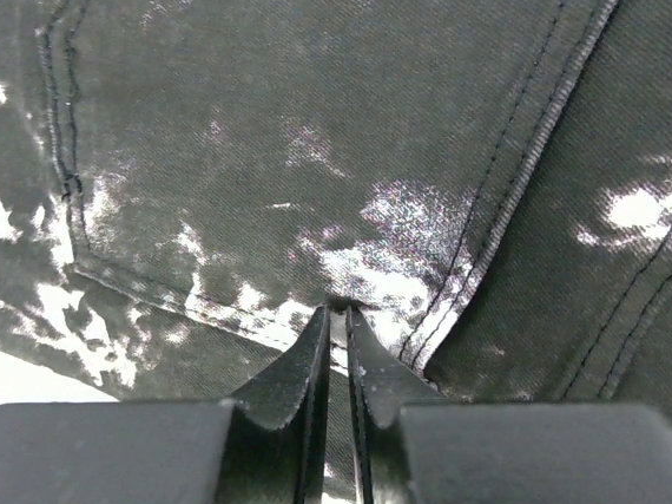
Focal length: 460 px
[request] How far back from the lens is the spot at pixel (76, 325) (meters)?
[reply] The camera is 0.186 m from the spot at pixel (76, 325).
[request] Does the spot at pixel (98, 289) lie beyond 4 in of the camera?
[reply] Yes.
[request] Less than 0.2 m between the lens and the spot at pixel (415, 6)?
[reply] Yes.
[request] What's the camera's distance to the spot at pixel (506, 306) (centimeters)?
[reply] I'd say 13.5 cm.
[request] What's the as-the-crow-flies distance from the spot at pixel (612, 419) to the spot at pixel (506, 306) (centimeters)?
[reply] Around 10.6 cm, point to point.
